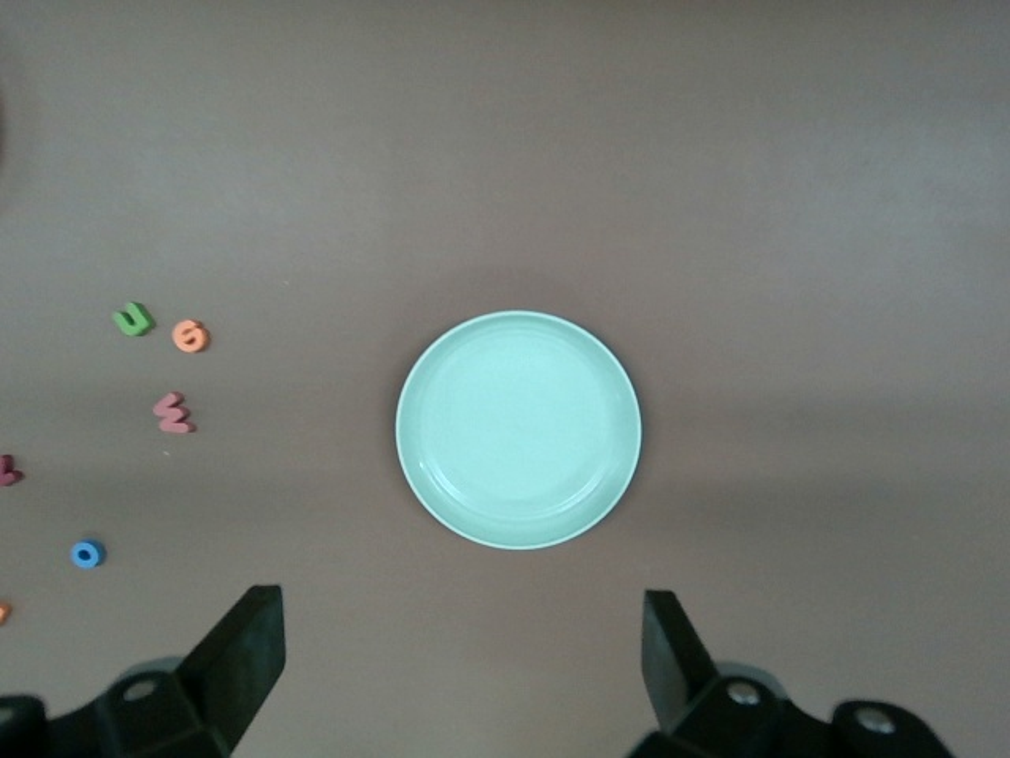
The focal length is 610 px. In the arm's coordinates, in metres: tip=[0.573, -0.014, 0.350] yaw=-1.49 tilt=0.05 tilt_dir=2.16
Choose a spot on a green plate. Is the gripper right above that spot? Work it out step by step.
Green plate: at (519, 428)
Going straight down, the gripper lands at: (511, 394)
Gap right in the image ≈ 0.007 m
Gap up in the image ≈ -0.030 m
Image right, in the arm's axes = (cos(yaw), sin(yaw)) = (cos(-1.49), sin(-1.49)) = (0.081, -0.997)
Image up, in the arm's axes = (-sin(yaw), cos(yaw)) = (0.997, 0.081)
Move = gap right · image right + gap up · image up = 0.007 · (0.081, -0.997) + (-0.030) · (0.997, 0.081) = (-0.029, -0.009) m
Target = tip + move = (0.573, -0.014) + (-0.029, -0.009) = (0.544, -0.023) m
Length of the move = √((-0.029)² + (-0.009)²) = 0.030 m
Lined up (within 0.02 m)? 0.030 ≥ 0.02, so no
